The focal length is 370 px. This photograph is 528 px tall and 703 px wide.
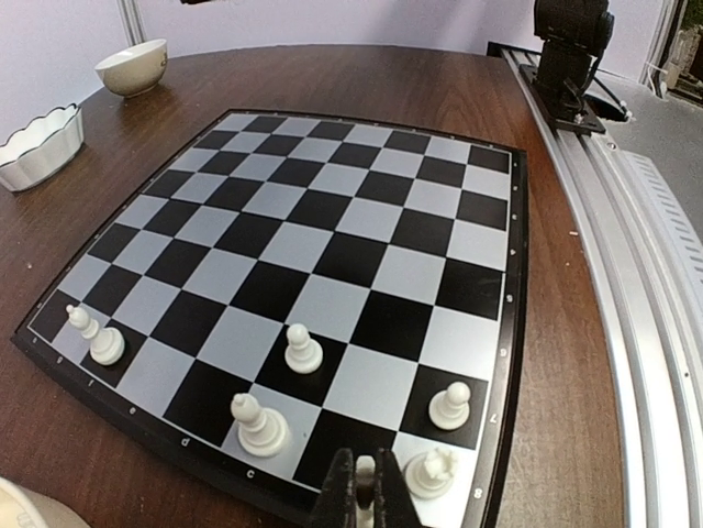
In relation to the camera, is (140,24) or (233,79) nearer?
(233,79)

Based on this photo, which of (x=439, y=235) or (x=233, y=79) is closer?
(x=439, y=235)

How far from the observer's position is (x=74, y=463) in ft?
0.43

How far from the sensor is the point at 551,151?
29.5 centimetres

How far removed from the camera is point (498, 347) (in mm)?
156

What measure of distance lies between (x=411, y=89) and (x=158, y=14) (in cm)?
59.9

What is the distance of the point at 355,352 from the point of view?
15.7cm

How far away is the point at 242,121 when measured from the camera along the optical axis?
0.30 metres

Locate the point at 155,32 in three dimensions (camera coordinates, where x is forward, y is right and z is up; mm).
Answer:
(584, -436, 512)

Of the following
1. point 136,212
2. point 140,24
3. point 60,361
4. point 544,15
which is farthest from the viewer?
point 140,24

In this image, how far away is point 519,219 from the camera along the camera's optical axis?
21.1 cm

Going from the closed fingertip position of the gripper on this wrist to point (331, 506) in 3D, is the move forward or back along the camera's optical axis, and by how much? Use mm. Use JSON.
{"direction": "back", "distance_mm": 28}

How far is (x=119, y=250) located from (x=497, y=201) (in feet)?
0.80

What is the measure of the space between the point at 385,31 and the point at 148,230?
21.34 inches

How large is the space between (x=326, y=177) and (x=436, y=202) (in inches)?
2.93

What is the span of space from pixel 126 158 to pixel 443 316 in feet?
1.11

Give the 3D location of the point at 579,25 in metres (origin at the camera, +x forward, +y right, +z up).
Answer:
(0.278, 0.226, 0.258)

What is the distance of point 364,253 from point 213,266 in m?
0.08

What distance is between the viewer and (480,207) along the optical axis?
21.8 centimetres

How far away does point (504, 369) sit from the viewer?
0.15m

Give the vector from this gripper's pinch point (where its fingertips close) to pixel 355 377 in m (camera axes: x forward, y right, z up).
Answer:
(0.056, -0.004, 0.010)

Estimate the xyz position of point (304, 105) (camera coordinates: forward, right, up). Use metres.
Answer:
(0.357, -0.059, 0.177)

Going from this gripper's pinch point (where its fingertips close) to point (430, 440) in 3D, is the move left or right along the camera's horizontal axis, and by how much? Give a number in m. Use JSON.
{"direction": "right", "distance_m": 0.025}

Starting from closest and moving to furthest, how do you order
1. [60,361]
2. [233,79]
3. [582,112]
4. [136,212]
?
[60,361] < [136,212] < [582,112] < [233,79]

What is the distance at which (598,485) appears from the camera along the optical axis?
0.12 meters

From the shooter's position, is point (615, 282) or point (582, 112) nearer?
point (615, 282)

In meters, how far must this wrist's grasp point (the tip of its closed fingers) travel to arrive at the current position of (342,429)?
0.04
